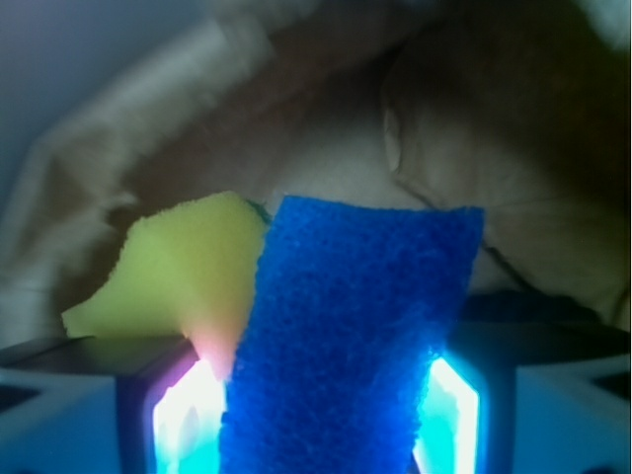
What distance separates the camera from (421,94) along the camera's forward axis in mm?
143

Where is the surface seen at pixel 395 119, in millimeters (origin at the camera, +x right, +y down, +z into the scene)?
(43, -55, 144)

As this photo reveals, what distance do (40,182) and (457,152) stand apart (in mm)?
154

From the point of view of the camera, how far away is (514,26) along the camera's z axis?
11.6cm

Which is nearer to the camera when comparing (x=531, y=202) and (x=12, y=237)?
(x=12, y=237)

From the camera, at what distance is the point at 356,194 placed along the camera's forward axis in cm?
15.6

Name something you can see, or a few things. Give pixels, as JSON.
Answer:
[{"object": "yellow sponge", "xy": [178, 268]}, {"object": "blue sponge", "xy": [356, 325]}]

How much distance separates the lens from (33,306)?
0.07m

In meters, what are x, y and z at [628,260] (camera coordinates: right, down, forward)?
(0.151, 0.008, 0.133)

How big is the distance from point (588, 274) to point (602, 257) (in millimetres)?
10

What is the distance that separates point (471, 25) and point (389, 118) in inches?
1.87

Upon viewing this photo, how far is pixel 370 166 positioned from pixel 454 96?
4.8cm

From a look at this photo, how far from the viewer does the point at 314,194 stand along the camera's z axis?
16.0 cm

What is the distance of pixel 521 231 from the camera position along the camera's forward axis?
144mm

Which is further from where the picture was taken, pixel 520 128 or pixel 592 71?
pixel 520 128

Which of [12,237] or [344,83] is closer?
[12,237]

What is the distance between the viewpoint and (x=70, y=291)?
0.272 feet

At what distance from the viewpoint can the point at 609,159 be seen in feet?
0.43
